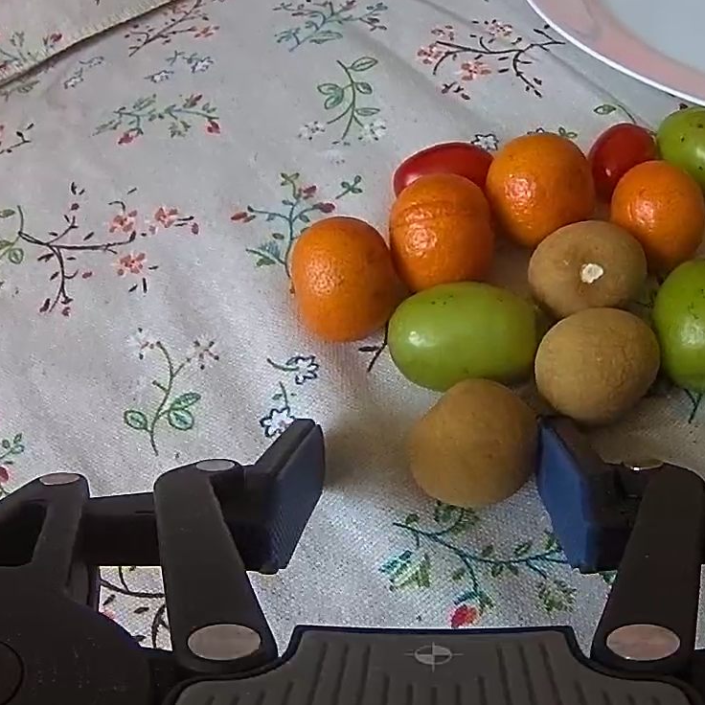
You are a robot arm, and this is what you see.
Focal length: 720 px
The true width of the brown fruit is 29 mm.
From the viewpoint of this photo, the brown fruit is 148 mm away.
